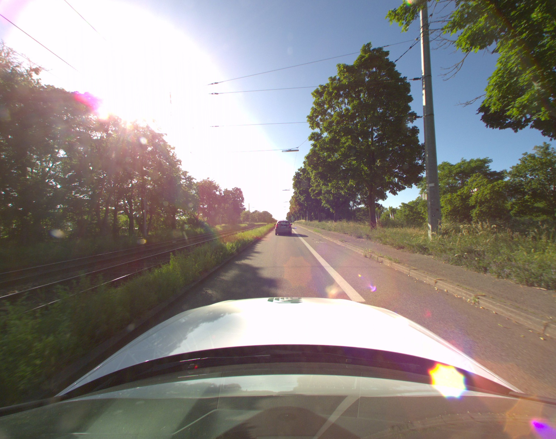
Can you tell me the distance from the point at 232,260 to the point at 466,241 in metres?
8.12

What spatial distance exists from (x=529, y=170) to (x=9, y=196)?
47744mm

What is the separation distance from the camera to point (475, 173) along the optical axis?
103 feet

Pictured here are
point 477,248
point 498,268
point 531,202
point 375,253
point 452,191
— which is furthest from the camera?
point 452,191

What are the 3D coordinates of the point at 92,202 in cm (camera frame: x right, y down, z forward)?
(-1671, -140, 1832)

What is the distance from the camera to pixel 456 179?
112ft

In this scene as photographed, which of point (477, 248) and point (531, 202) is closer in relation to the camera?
point (477, 248)

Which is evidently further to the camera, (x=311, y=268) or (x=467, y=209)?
(x=467, y=209)

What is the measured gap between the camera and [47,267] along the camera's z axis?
775 centimetres

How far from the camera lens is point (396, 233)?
36.4ft

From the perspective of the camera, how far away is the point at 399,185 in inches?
626

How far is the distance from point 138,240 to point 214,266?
11.3 meters

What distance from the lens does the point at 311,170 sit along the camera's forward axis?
15.2 meters

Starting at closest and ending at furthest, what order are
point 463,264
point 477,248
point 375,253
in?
point 463,264 < point 477,248 < point 375,253

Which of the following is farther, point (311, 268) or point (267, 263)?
point (267, 263)

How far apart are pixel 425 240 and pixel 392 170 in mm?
7455

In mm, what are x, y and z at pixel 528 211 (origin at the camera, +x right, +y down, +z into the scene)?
(33165, -847, 27945)

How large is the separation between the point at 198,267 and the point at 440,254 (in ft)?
24.2

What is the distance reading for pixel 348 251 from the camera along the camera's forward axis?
9.84 meters

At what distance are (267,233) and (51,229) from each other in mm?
29991

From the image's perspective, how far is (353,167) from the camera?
1400 cm

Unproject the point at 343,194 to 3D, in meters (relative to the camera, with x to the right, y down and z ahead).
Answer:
(7.25, -2.70, 24.43)

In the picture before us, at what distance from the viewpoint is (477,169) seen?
33888 mm
